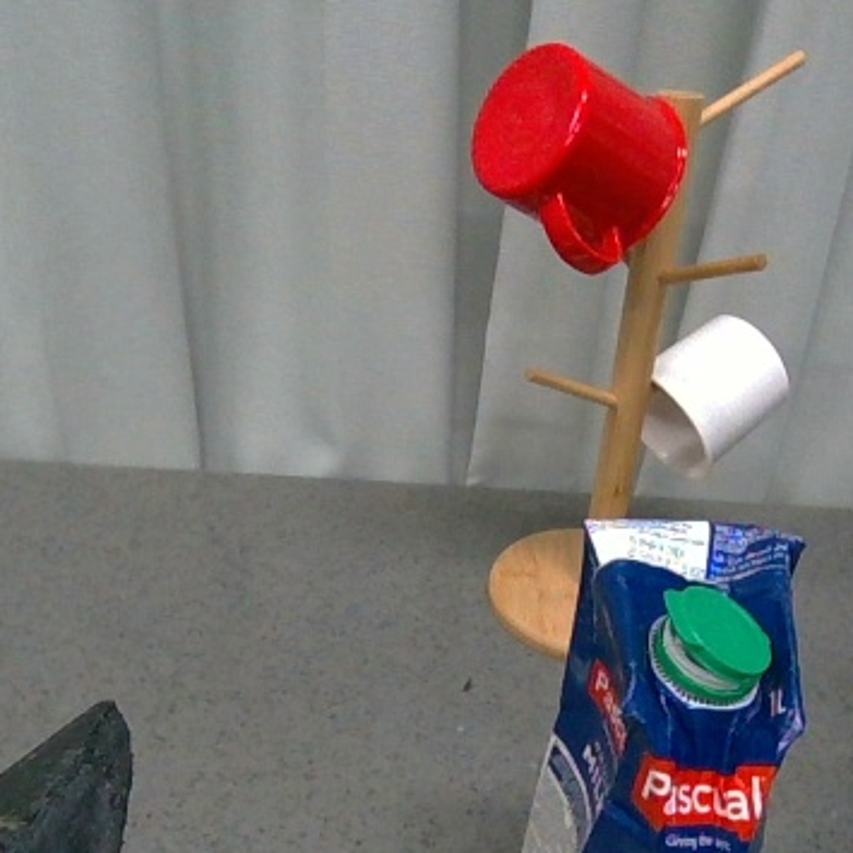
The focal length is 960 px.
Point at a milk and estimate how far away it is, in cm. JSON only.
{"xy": [666, 815], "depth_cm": 25.4}
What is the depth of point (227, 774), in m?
0.464
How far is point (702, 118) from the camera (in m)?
0.439
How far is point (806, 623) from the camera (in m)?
0.597
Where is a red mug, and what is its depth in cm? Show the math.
Location: (573, 145)
Edges: (498, 76), (660, 219)
Apparent size = sqrt((660 - 498)^2 + (219 - 76)^2) = 216 px
Physical size: about 9.4 cm
Depth = focal length * physical size / apparent size = 960 * 9.4 / 216 = 41.8 cm
